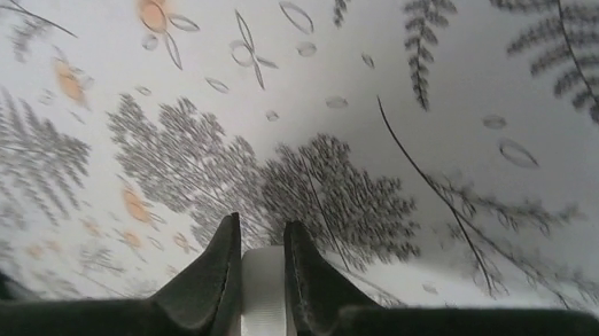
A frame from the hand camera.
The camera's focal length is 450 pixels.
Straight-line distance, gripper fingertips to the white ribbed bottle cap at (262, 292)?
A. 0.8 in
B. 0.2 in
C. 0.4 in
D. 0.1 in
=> A. 0.8 in
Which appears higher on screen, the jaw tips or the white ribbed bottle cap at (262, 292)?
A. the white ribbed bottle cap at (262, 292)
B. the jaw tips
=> B. the jaw tips
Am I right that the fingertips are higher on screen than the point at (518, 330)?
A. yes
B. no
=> A. yes
